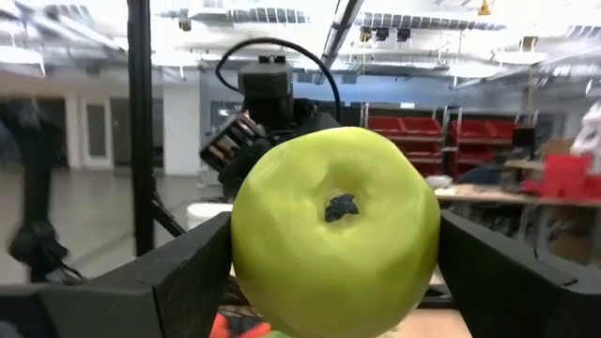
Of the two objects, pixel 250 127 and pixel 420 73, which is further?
pixel 420 73

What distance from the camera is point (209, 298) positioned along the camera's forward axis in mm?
84

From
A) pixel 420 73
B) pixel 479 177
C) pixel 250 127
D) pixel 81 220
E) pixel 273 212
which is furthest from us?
pixel 420 73

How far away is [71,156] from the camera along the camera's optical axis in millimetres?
4726

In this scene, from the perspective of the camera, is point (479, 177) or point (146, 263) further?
point (479, 177)

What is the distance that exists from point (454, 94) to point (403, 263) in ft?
17.797

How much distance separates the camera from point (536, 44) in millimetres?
4149

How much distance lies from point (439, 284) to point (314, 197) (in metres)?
0.820

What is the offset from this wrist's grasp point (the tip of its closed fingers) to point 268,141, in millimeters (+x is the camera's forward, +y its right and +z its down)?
(169, -41, -46)

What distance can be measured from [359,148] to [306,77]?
507.6cm

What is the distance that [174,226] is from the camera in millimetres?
671

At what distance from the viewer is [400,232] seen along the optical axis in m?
0.083

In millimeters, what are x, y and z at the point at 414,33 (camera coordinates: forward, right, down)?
(4224, 1579, -1925)

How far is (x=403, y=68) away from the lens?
4.760m

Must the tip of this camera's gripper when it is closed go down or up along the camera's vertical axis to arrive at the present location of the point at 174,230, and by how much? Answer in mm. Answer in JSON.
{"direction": "down", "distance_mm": 114}

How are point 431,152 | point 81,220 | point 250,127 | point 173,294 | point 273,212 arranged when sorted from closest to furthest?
point 173,294
point 273,212
point 250,127
point 81,220
point 431,152

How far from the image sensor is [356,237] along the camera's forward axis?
81mm

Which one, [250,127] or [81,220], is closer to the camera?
[250,127]

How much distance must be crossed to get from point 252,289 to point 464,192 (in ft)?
9.503

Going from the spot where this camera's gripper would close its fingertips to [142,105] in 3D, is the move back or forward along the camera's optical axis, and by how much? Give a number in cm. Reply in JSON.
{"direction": "forward", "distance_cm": 51.8}

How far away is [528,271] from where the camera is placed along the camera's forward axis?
64 millimetres

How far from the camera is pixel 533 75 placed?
4.659 metres

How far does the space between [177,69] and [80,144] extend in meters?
1.943

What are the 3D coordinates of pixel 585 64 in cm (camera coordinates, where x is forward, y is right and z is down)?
(440.9, 415.3, -156.1)

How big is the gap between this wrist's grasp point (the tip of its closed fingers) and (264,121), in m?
0.269

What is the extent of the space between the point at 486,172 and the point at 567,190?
73.8 centimetres

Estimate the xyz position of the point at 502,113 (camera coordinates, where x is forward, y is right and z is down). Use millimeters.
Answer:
(4528, 3024, -869)
